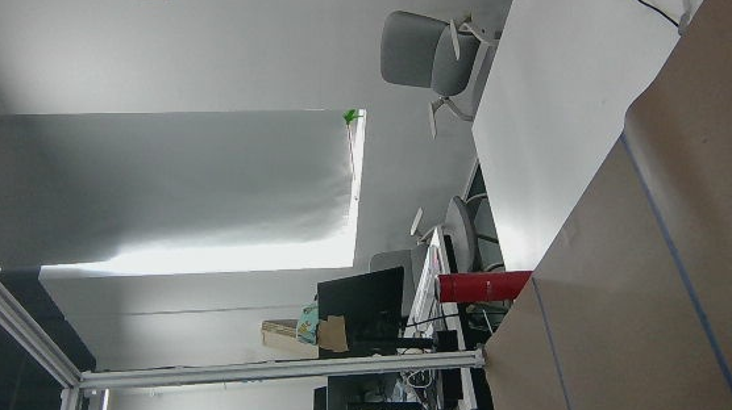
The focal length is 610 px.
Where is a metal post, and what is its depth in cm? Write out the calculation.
Location: (270, 369)
Edges: (80, 382), (484, 358)
Apparent span = √((484 - 80)² + (382 - 358)²) = 405 px
Physical span ≈ 89.7 cm
Distance = focal length · physical span / apparent span = 610 · 89.7 / 405 = 135.1 cm
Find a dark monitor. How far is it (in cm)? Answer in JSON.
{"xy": [349, 302], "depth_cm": 223.7}
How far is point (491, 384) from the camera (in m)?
1.39
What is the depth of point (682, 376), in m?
0.69
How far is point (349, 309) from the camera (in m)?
2.25
